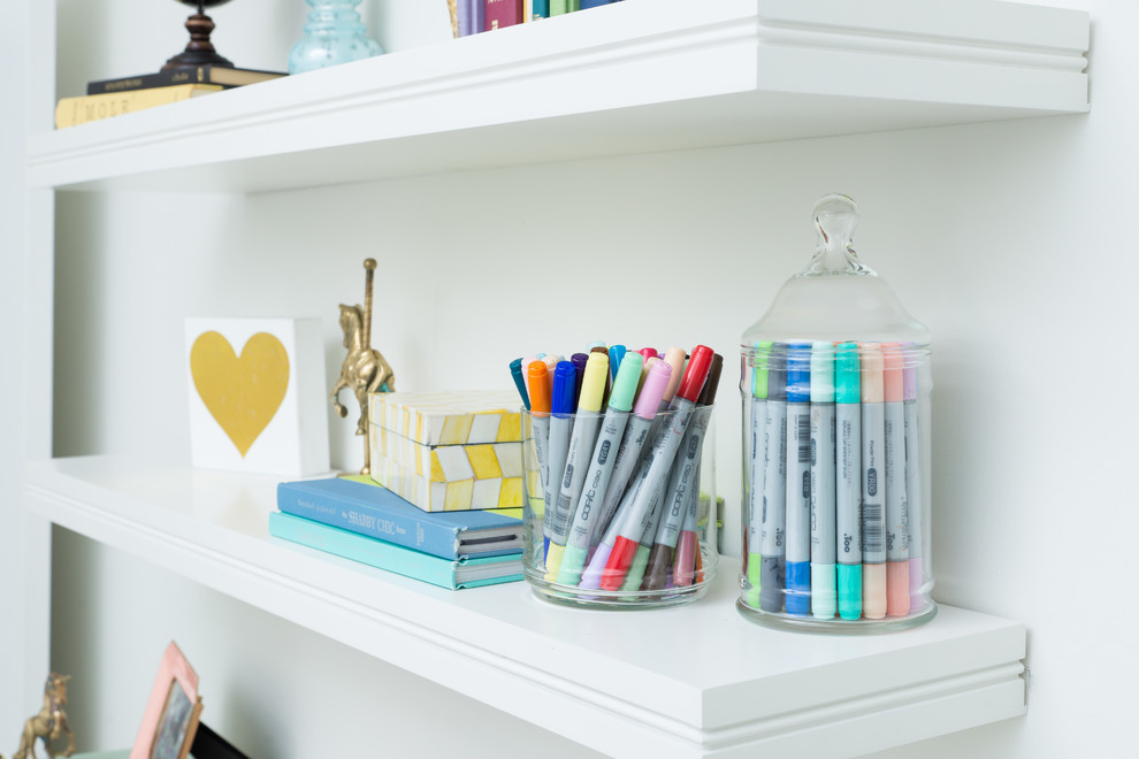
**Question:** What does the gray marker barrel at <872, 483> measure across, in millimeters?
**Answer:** About 11 mm across.

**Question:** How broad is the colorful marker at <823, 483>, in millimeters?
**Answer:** Maybe 11 mm.

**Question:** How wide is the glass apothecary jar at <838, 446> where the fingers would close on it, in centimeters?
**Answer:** Somewhere near 9.6 cm.

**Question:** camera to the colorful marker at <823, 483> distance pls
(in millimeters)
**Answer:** Its depth is about 915 mm.

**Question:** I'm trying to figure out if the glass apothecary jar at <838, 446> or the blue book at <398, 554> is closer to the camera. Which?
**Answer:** The glass apothecary jar, I think.

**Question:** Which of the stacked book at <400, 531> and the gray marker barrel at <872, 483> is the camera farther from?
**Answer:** The more distant is the stacked book.

